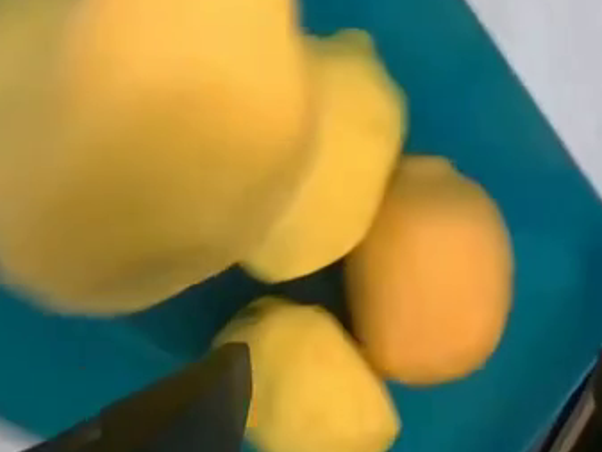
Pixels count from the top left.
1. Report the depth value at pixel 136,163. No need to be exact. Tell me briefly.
It's roughly 9 centimetres from the lens.
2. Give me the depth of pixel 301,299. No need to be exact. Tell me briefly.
Its depth is about 18 centimetres.
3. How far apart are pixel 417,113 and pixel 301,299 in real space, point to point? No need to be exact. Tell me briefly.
Somewhere around 7 centimetres.
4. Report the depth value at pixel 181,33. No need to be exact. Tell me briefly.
The camera is 8 centimetres from pixel 181,33.
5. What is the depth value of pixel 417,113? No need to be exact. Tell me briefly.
Its depth is about 17 centimetres.
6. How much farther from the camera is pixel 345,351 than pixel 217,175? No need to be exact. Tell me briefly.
Around 7 centimetres deeper.
